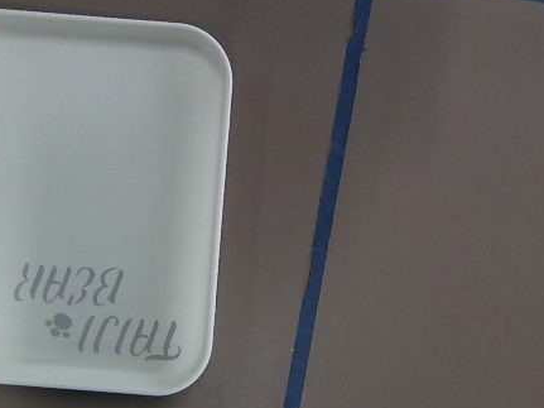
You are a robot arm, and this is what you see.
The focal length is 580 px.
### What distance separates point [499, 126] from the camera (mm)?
approx. 366 mm

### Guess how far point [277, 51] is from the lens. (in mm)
approx. 356 mm

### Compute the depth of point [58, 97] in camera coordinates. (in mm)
approx. 349 mm

